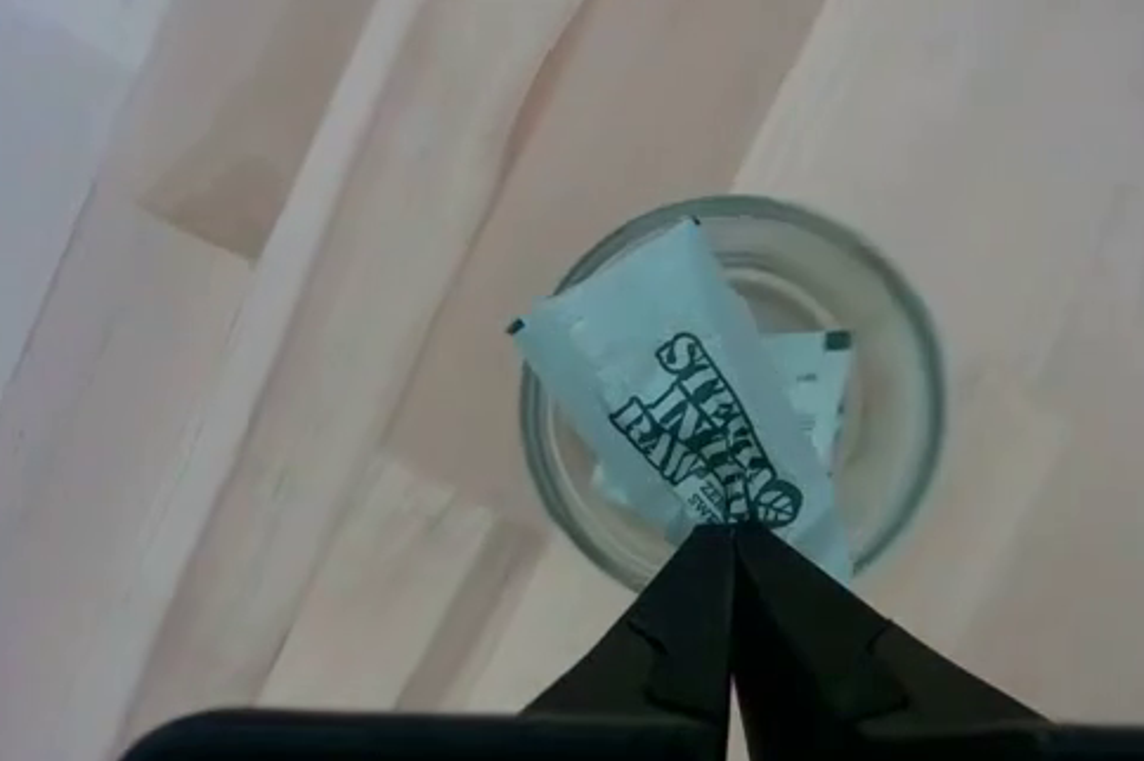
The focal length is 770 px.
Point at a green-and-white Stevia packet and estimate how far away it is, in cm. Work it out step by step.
Location: (644, 350)
Endpoints: (618, 485), (782, 387)
Apparent size = sqrt((782 - 618)^2 + (485 - 387)^2) = 191 px
Actual size ≈ 2.7 cm
Distance = focal length * actual size / apparent size = 770 * 2.7 / 191 = 10.9 cm
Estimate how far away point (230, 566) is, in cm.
18.4
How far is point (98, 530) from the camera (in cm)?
18.6
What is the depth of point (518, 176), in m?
0.175
